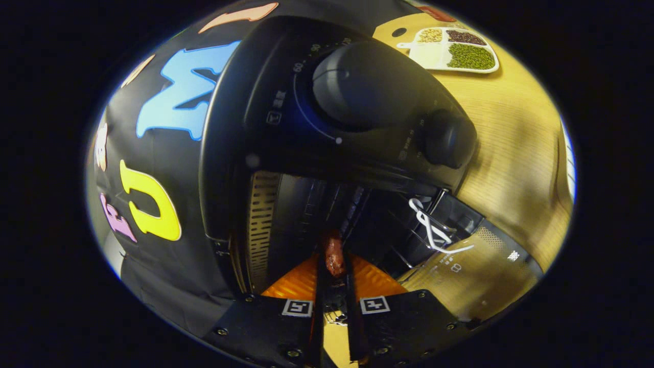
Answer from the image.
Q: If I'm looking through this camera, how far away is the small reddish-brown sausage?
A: Roughly 114 mm.
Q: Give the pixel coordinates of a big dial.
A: (357, 82)
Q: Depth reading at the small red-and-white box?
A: Not found.
